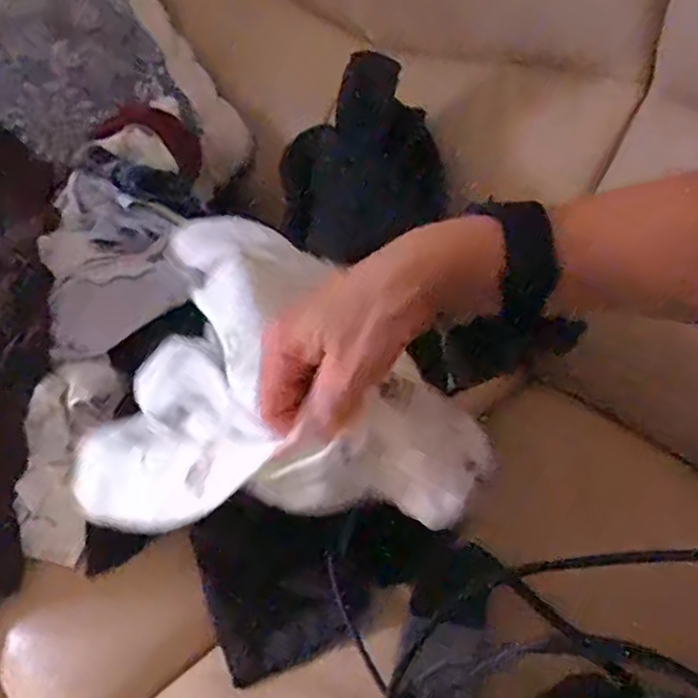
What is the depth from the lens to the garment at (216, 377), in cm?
48.4
